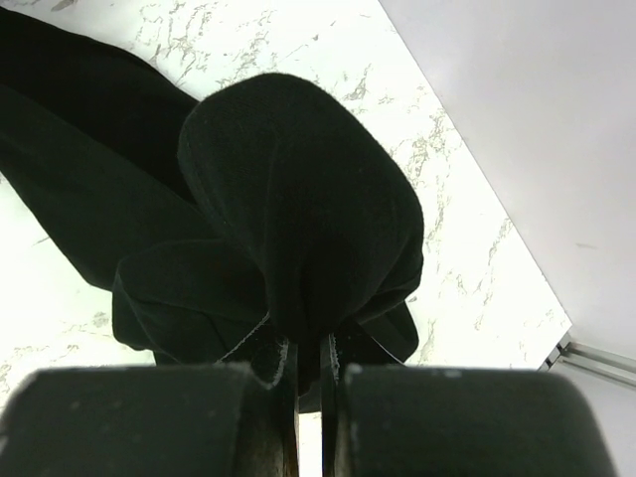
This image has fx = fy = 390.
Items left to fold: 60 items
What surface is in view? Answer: It is a white, marble-patterned surface with grey and brownish veins.
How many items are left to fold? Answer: 60 items
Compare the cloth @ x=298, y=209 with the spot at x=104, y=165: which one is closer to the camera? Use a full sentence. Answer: When the cloth @ x=298, y=209 and the spot at x=104, y=165 are compared by distance to the camera, the closer is the cloth @ x=298, y=209.
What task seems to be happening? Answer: The gripper seems to be picking up or handling a piece of dark fabric.
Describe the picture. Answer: A dark gripper holds a bunched-up piece of black fabric above a white marble-look surface, with a plain pale panel at the upper right.
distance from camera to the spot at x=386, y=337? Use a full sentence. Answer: The camera's distance to the spot at x=386, y=337 comes out to 0.425 m.
